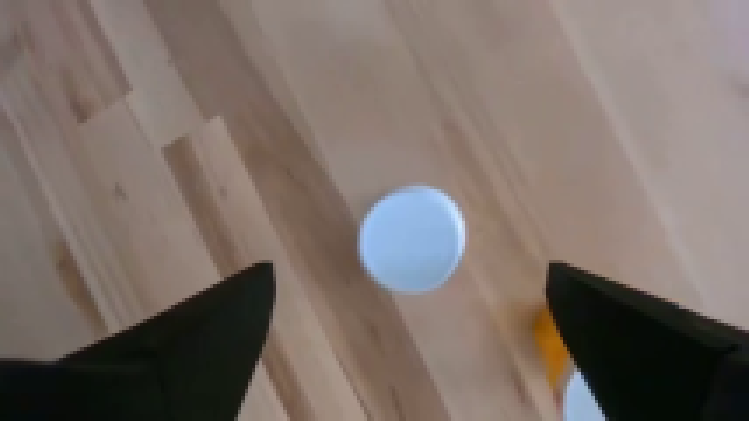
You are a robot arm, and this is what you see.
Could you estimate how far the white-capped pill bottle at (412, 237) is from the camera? 13.1 centimeters
